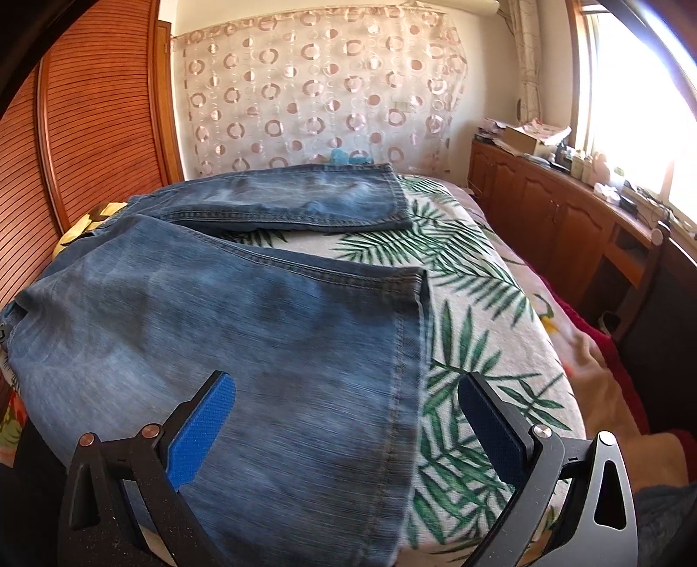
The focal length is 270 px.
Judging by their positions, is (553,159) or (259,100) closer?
(553,159)

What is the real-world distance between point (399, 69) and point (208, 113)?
1509 mm

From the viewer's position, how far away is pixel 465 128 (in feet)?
5.296

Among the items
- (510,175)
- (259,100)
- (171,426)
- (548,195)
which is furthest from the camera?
(259,100)

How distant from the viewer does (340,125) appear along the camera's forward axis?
1722 millimetres

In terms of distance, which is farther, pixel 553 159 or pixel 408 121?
pixel 408 121

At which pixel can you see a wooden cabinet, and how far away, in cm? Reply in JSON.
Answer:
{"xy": [558, 218], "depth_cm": 95.8}

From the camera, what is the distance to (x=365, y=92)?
1.554 metres

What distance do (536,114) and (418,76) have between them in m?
0.874

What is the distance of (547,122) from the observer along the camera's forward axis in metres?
1.109

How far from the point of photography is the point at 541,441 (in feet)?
0.199

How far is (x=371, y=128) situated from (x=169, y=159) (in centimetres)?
163.1

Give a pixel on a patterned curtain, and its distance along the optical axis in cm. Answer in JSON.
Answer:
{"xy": [318, 96], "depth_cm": 158.4}

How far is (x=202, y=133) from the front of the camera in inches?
67.20

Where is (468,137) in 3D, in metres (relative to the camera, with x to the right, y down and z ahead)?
(0.926, -1.207, 1.649)

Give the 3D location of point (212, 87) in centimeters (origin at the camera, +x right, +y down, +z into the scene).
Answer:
(-105.7, -165.1, 147.0)

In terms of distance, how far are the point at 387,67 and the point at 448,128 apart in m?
0.643

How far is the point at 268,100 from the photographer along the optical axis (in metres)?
1.590

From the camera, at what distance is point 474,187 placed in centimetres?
181.3
